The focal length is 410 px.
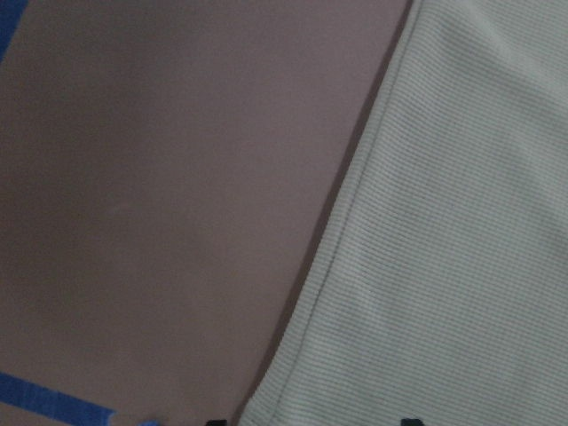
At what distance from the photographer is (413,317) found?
176 millimetres

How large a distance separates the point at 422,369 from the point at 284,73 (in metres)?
0.137

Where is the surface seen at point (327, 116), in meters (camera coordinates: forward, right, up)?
(0.171, 0.018, 0.041)

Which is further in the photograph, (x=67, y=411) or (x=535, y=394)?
(x=535, y=394)

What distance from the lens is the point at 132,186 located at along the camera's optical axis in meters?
0.163

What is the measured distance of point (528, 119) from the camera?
0.616ft

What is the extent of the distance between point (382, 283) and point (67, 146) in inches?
5.44

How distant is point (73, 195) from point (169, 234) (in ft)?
0.130

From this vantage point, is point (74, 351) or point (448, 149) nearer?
point (74, 351)

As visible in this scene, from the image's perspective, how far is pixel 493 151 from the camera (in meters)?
0.186

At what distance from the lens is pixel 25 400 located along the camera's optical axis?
0.154 meters

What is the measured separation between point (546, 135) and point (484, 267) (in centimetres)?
6.8

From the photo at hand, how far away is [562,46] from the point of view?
0.189 meters

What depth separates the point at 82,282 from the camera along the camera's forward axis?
159 mm

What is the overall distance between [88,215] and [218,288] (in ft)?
0.191

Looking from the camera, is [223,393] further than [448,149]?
No

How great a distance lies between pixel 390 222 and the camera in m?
0.174

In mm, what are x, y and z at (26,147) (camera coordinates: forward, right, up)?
(158, -99, 26)

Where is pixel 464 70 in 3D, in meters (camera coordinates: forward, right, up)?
(0.181, 0.079, 0.063)

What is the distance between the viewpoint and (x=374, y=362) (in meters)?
0.171

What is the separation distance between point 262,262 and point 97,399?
8.2 centimetres
